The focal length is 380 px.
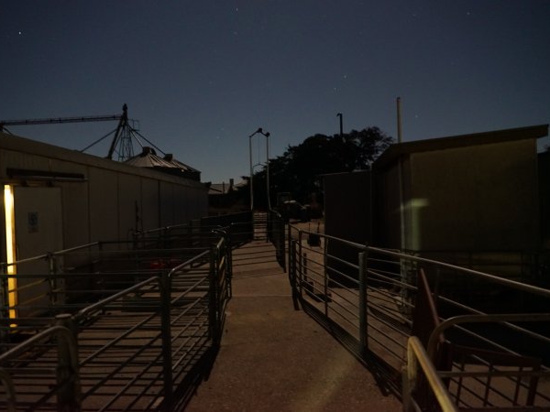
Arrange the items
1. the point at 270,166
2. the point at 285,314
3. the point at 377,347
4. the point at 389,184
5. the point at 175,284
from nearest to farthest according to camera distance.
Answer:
the point at 377,347 < the point at 285,314 < the point at 175,284 < the point at 389,184 < the point at 270,166

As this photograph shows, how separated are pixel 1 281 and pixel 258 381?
14.0ft

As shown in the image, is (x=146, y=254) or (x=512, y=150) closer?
(x=512, y=150)

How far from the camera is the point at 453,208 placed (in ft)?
31.1

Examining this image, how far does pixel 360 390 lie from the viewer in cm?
434

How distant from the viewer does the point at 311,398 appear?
4179mm

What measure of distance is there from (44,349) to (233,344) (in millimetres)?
2782

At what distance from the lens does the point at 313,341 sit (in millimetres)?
5901

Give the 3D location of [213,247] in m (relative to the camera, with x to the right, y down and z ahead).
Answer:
(-0.98, 0.66, 6.09)

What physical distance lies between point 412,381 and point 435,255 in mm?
7711

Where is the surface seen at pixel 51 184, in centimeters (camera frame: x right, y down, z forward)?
(-494, -48, 843)

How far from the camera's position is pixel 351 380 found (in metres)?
4.57

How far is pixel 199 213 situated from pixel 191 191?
2210mm

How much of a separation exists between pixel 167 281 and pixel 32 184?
207 inches

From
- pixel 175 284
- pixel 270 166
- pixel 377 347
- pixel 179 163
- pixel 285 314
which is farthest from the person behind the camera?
pixel 270 166

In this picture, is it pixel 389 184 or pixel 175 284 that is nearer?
pixel 175 284

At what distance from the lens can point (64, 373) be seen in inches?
100.0

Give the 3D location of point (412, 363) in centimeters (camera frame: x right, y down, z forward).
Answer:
(86, 99, 243)

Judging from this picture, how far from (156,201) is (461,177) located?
37.6 feet

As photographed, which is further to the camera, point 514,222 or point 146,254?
point 146,254

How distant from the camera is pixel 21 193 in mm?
7263

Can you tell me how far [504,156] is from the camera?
929 cm

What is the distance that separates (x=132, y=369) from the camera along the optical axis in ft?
16.8
